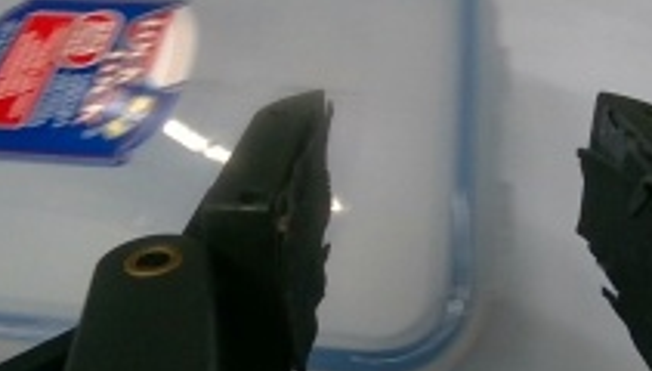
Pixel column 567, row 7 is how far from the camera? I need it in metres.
about 0.249 m

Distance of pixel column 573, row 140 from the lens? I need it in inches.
about 8.6 in

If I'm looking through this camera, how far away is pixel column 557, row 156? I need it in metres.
about 0.215 m

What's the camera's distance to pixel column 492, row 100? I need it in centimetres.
about 23.0 cm

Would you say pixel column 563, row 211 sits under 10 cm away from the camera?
no

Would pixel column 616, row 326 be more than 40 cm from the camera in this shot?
no

